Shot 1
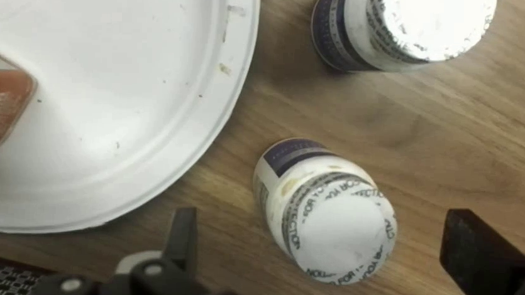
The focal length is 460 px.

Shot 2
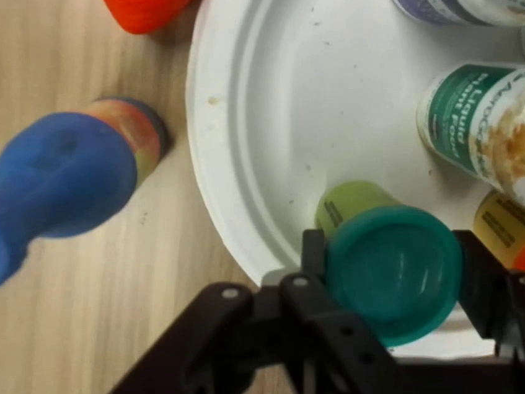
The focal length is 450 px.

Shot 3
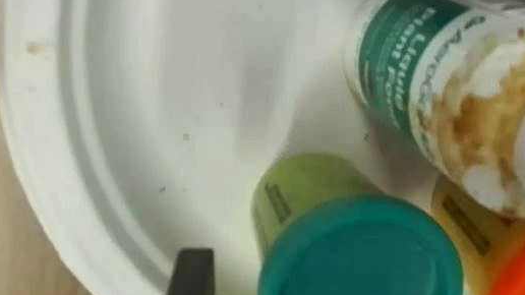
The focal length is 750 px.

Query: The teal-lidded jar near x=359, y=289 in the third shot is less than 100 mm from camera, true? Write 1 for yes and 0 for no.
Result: 0
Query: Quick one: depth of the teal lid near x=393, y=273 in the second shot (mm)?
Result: about 149 mm
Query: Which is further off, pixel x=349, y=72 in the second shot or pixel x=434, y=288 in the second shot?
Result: pixel x=349, y=72 in the second shot
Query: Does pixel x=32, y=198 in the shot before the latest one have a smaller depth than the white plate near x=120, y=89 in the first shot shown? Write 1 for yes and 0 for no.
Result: 1
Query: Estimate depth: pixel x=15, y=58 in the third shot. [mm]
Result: about 177 mm
